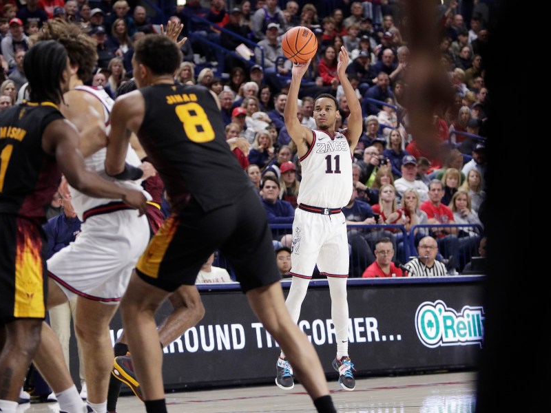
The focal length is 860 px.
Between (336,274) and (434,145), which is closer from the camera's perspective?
(434,145)

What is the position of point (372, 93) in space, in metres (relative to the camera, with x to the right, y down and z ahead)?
(2.10, -2.44, 18.60)

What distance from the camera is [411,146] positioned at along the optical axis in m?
2.34

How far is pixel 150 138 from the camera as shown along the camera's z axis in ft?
16.0

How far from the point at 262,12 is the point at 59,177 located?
50.5 ft

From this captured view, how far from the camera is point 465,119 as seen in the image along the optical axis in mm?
2051

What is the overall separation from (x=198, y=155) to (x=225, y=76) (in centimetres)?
1386

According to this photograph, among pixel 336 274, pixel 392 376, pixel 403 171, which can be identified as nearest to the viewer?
pixel 336 274

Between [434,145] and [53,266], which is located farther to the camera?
[53,266]

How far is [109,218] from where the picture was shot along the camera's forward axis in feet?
18.2

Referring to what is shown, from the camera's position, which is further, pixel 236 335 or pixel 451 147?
pixel 236 335

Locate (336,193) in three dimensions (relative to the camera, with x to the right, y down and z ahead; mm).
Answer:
(633, -139, 8969)

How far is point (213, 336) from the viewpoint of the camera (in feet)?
32.9

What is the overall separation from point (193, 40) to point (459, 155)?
17.7 metres

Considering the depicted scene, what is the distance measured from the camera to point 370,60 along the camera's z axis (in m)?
19.9

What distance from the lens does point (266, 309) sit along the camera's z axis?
4.92 metres

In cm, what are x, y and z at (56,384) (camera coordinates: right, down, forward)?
(-134, 109, 528)

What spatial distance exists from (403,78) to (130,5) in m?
18.3

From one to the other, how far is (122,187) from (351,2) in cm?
1864

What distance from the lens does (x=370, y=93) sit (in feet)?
61.0

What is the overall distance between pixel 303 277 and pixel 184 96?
13.5ft

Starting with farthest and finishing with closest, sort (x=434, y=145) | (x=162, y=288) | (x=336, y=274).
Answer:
(x=336, y=274)
(x=162, y=288)
(x=434, y=145)

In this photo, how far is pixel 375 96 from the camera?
18.6 m
